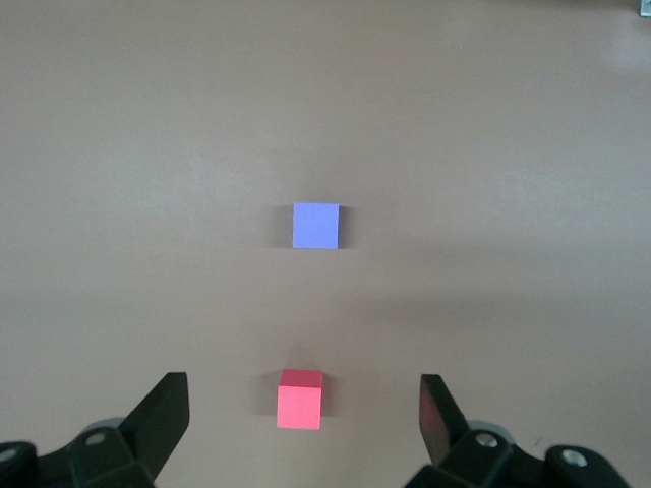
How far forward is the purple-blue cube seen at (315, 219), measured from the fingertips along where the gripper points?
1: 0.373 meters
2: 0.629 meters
1: 0.373 meters
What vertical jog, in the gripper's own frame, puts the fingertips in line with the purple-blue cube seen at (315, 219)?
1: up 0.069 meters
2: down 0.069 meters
1: up 0.069 meters
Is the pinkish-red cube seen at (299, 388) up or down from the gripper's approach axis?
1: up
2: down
2: down
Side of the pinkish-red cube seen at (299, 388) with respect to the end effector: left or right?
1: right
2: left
2: left
